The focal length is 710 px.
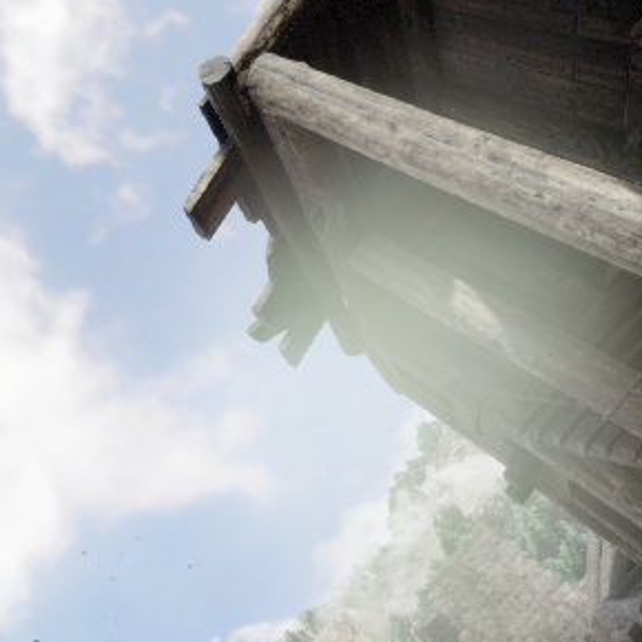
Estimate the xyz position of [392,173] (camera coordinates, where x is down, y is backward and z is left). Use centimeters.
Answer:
(-167, -913, -74)

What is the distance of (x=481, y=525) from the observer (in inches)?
1346

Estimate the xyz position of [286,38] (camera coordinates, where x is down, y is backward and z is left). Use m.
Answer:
(-2.42, -6.74, 0.39)

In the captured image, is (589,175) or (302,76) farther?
(302,76)

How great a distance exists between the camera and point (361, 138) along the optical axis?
18.9 feet

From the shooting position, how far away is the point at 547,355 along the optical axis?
6.79 meters

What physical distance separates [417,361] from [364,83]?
341 centimetres

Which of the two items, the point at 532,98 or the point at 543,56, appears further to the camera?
the point at 532,98

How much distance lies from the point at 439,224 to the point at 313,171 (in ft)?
13.0

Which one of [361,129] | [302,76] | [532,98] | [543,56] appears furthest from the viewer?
[532,98]

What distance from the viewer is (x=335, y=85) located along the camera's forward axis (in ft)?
19.7

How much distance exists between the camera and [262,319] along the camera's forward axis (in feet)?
28.2

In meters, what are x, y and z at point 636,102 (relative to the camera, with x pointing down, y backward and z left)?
(-1.78, -7.15, -2.57)

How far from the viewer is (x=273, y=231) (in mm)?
8246

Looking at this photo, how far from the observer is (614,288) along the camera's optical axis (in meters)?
9.43

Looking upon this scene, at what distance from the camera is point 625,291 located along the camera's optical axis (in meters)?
9.39

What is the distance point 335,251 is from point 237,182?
138 centimetres

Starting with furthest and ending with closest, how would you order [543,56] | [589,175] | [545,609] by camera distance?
[545,609]
[543,56]
[589,175]

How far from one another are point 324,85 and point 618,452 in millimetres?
4366

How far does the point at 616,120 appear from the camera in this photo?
755cm

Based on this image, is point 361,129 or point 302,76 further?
point 302,76

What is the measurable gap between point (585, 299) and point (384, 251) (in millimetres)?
3032

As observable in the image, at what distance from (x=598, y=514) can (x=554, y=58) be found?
553cm
